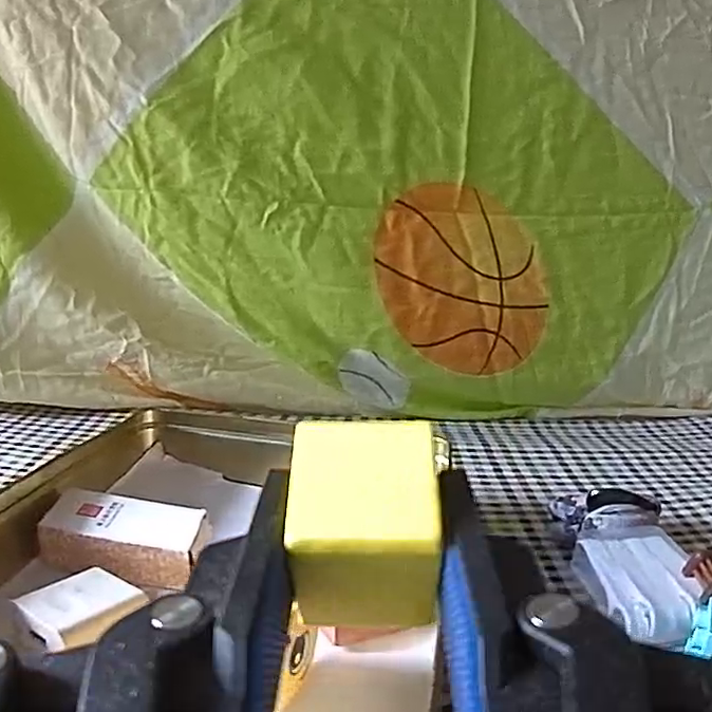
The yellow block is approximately 2.5 cm in width.
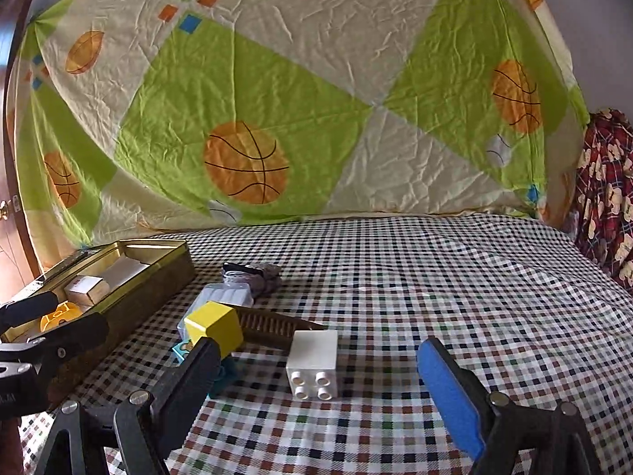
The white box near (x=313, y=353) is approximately 3.1 cm in width.
